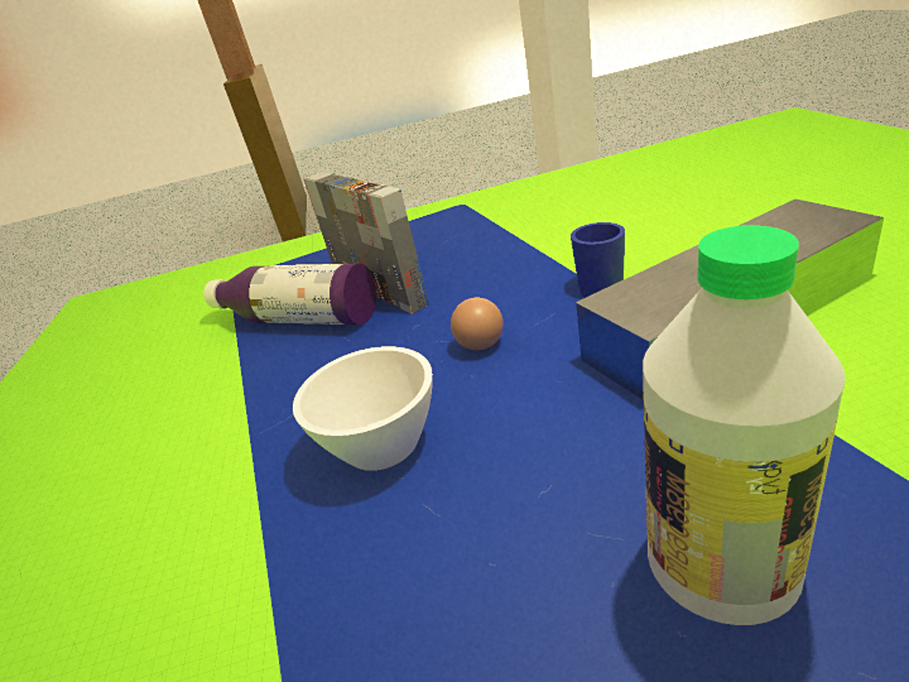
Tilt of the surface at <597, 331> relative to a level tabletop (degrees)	90
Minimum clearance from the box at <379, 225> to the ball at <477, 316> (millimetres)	77
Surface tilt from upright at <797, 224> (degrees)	90
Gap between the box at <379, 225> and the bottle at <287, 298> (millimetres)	6
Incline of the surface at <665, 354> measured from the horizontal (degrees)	57
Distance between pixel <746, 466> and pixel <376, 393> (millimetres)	267
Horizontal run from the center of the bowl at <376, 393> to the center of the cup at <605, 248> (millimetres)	248
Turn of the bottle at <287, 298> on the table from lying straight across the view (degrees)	20
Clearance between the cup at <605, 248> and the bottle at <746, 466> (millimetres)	227
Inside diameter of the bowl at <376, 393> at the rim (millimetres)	83
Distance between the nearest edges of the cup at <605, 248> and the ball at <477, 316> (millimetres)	85
